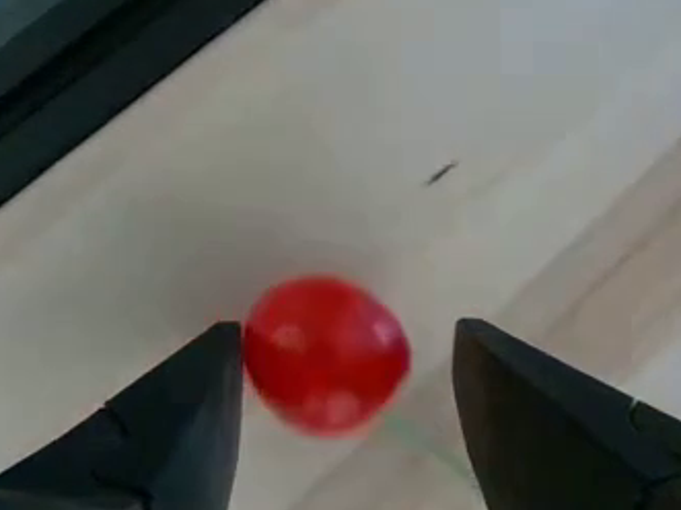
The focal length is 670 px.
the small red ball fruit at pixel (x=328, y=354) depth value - 10.0 cm
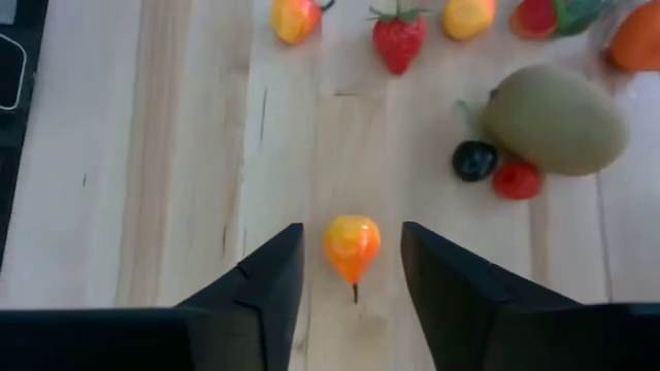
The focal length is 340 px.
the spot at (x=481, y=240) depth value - 20.1 cm
